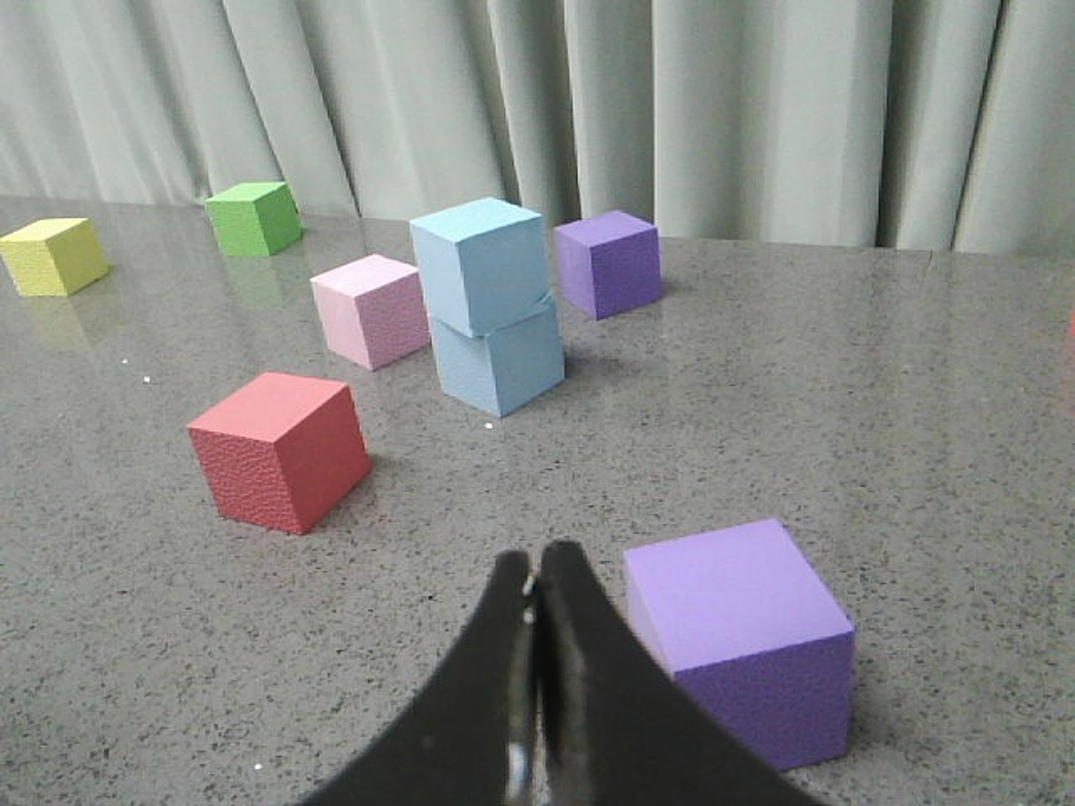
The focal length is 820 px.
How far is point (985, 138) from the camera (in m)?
0.627
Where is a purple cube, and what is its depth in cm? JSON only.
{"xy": [729, 608], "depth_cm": 28.1}
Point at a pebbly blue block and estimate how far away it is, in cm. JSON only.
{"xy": [479, 251], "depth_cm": 47.3}
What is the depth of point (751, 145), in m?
0.737
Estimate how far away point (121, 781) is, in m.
0.323
